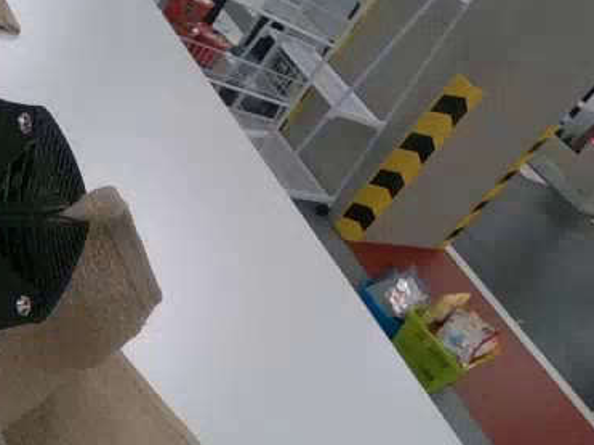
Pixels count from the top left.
> How much is the distance from the surface at column 164, row 253 to the surface at column 343, row 399?
Going straight from the surface at column 164, row 253 to the surface at column 343, row 399 covers 0.17 m.
> Which one is closer to the lens, the surface at column 533, row 266 or the surface at column 514, row 311, in this image?
Between the surface at column 533, row 266 and the surface at column 514, row 311, the one more in the foreground is the surface at column 514, row 311.
> How far are the surface at column 482, row 269 and the surface at column 514, row 311 from each other?
As the crow flies, the surface at column 482, row 269 to the surface at column 514, row 311 is 0.30 m.
> Could you check if the surface at column 481, row 404 is closer to the camera than 5 m? Reply YES or NO.
YES.
> From the camera, how far is the surface at column 345, row 10?
The surface at column 345, row 10 lies at roughly 2.65 m from the camera.
